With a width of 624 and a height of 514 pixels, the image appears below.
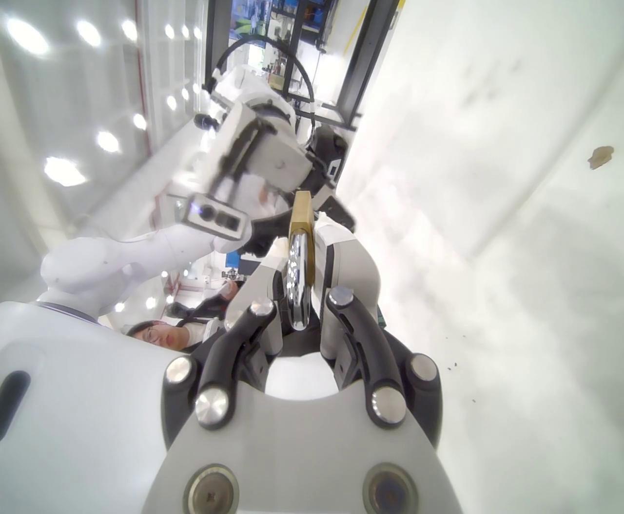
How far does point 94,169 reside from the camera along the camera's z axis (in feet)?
12.062

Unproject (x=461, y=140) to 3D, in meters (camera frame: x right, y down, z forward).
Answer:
(0.152, -0.104, 0.224)

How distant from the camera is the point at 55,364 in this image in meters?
0.231

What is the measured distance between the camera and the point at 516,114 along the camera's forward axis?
17.1cm

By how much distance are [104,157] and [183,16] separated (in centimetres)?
323.7

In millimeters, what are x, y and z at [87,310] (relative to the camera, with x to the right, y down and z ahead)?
(-353, 105, 359)

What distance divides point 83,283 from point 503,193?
1.816 ft

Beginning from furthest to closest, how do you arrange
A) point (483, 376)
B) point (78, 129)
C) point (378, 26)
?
point (78, 129)
point (378, 26)
point (483, 376)

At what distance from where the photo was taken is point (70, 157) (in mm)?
3246

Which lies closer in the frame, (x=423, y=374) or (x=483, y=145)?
(x=423, y=374)

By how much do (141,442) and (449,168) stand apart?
1.413ft

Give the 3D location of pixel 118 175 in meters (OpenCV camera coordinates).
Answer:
(-3.477, -1.293, 4.180)

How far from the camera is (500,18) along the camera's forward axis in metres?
0.185

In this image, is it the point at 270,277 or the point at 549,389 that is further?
the point at 549,389

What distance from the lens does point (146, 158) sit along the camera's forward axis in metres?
4.747

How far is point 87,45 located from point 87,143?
138.9 cm

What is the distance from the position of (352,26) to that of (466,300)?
4780mm

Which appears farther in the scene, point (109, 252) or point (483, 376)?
point (109, 252)

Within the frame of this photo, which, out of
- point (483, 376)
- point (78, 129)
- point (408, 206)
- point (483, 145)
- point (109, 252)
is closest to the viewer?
point (483, 376)

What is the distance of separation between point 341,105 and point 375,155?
4.392 feet

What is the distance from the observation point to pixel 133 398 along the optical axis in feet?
0.825

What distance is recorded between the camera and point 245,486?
45mm

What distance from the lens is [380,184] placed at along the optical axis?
375 mm
